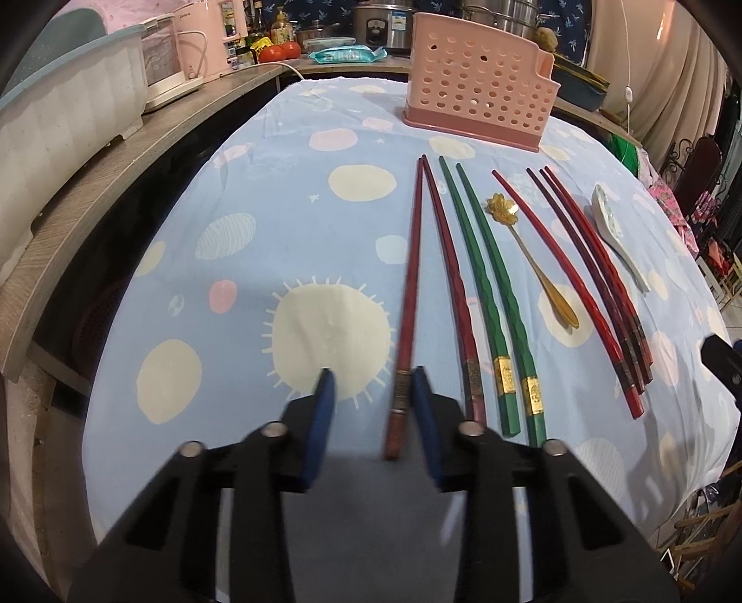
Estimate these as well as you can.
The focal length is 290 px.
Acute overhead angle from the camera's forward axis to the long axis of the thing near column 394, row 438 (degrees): 6
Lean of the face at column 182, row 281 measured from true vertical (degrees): 90
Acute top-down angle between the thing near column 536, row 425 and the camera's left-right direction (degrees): 84
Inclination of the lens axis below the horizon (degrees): 57
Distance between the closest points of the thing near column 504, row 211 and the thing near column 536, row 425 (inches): 0.6
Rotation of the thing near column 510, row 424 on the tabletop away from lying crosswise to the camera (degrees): 85
